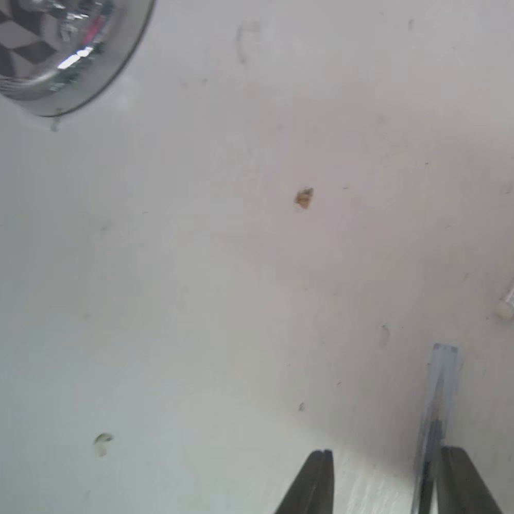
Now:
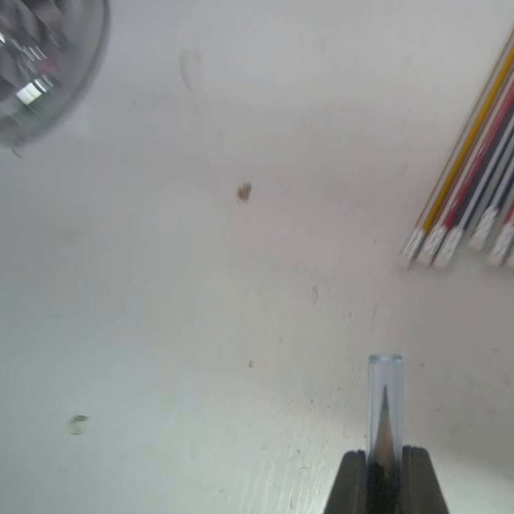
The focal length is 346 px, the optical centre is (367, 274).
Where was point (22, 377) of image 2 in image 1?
[46, 377]
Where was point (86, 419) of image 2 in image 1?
[110, 439]
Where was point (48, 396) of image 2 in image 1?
[71, 404]
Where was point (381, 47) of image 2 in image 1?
[487, 28]
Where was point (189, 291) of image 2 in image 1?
[232, 307]
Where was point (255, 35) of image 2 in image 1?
[326, 6]
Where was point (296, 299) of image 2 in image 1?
[361, 337]
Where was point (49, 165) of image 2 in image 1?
[86, 142]
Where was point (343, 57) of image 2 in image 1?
[436, 38]
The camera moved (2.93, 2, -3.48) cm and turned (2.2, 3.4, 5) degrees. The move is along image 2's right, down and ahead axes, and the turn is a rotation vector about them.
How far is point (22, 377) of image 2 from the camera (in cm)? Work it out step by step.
Match in image 1: (46, 377)
Lens distortion: small, but non-square pixels can throw off triangulation
Estimated depth ≈ 23.0 cm
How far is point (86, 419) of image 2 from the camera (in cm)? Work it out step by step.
Match in image 1: (110, 439)
Lens distortion: small, but non-square pixels can throw off triangulation
Estimated depth ≈ 20.9 cm
